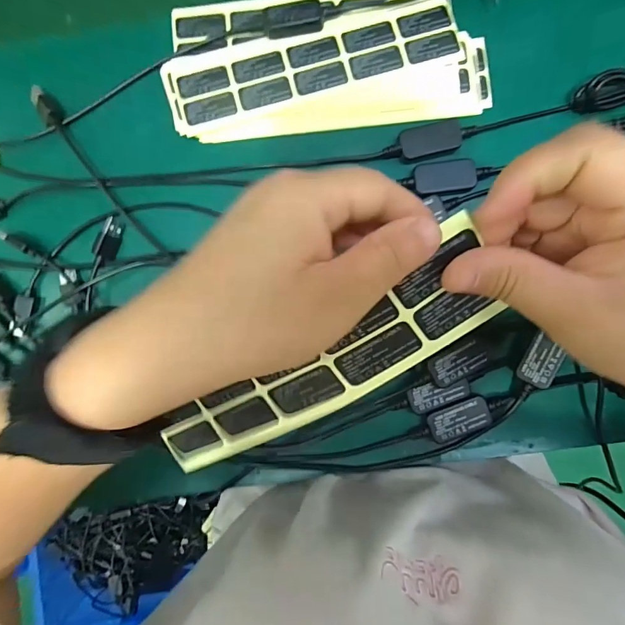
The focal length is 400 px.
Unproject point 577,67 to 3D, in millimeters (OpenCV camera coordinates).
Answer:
(199, -185, 288)

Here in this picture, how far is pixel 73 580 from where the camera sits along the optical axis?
2.735 feet

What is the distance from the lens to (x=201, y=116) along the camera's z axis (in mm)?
277

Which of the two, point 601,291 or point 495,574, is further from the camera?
point 495,574

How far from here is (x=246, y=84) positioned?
0.903 ft

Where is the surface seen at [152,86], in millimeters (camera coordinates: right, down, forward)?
(-115, -163, 280)

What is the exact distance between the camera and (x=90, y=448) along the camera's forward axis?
13.5 cm

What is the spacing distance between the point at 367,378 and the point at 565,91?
0.267 metres

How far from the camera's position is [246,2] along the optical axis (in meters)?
0.282

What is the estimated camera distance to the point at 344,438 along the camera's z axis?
0.935ft

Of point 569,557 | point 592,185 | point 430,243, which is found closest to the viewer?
point 592,185

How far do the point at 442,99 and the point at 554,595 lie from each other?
11.14 inches

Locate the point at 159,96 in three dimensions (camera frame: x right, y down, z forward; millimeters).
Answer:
(-110, -156, 279)

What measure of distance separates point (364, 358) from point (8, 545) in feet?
0.624

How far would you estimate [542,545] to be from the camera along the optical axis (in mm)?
185

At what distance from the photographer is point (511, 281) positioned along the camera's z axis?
0.144 metres

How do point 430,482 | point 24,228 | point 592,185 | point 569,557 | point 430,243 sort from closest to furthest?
point 592,185, point 430,243, point 569,557, point 430,482, point 24,228

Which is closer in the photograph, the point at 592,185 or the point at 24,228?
the point at 592,185

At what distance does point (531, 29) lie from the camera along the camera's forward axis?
1.031 ft

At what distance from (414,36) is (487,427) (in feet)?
0.904

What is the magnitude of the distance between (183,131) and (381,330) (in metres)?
0.213

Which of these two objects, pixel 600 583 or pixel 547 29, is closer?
pixel 600 583

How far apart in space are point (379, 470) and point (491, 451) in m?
0.078
